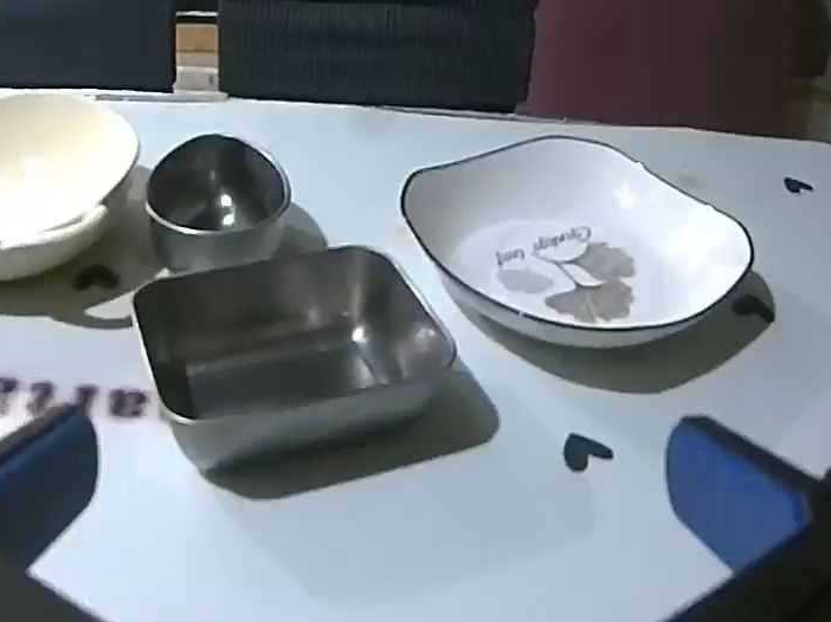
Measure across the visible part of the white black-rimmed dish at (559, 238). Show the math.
True size ≈ 18.3 cm
Edge pixels: (428, 168), (703, 314)
Size in pixels = √((703 − 428)² + (314 − 168)²) = 311 px
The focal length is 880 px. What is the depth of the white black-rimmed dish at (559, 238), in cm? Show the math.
Depth = focal length × true size / size in pixels = 880 × 18.3 / 311 = 51.8 cm
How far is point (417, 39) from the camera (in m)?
1.056
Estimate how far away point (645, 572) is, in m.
0.316
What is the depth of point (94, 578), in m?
0.297
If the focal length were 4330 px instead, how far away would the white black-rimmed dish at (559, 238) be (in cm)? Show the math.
Depth = focal length × true size / size in pixels = 4330 × 18.3 / 311 = 254.8 cm
